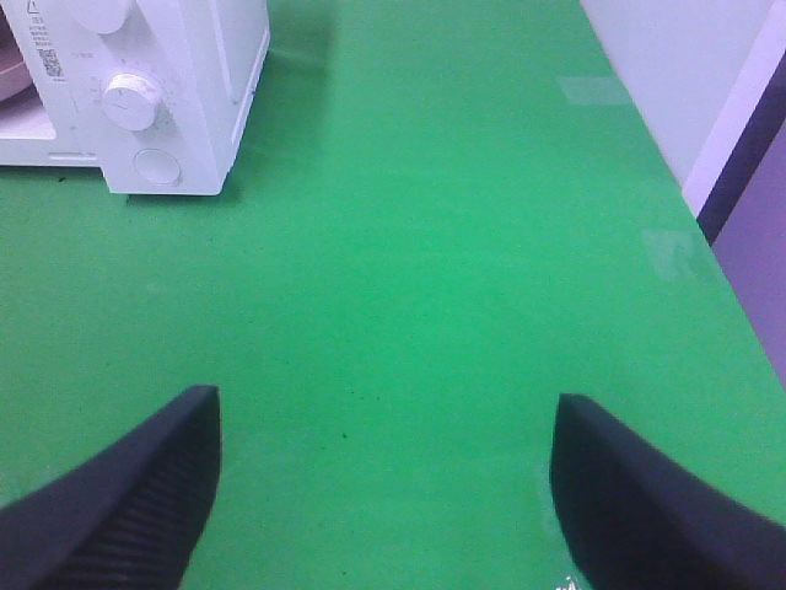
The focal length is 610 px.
[INFO] forward gap from the jaw tips along the tool axis to the microwave at (132, 89): 34.5 centimeters
[INFO] TCP lateral offset to the small round button at (102, 17): left: 17.6 centimeters
[INFO] TCP centering move for the microwave at (132, 89): left: 17.2 centimeters and up: 3.9 centimeters
[INFO] approach-axis distance from the fingertips to the small round button at (102, 17): 32.3 centimeters
